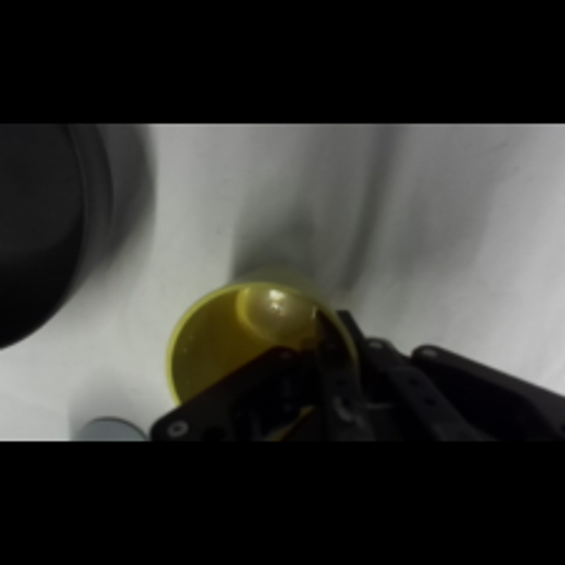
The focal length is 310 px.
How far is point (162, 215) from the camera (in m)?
0.19
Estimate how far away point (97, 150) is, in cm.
13.9
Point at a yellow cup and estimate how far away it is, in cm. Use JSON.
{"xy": [263, 311], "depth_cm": 19.3}
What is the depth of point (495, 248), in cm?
18.9
